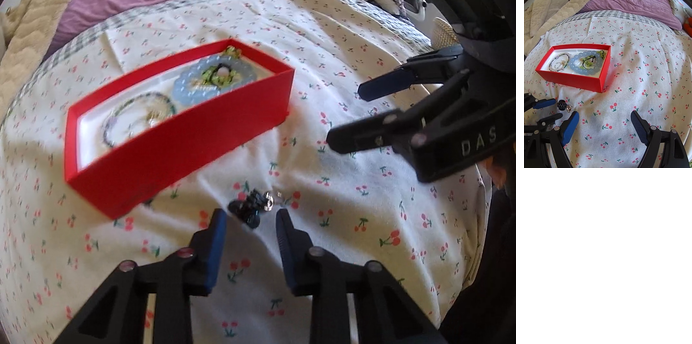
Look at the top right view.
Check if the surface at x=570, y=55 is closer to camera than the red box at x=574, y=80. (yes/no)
no
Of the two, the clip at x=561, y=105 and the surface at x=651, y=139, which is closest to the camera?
The closer one is the surface at x=651, y=139.
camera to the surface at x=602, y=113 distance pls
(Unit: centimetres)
It's roughly 14.6 centimetres from the lens.
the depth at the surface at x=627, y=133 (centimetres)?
Its depth is about 12.7 centimetres.
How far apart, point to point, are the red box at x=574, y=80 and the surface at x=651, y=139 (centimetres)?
About 15.0 centimetres, straight-line.
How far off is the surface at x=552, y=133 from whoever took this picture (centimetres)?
It's about 5.5 centimetres away.
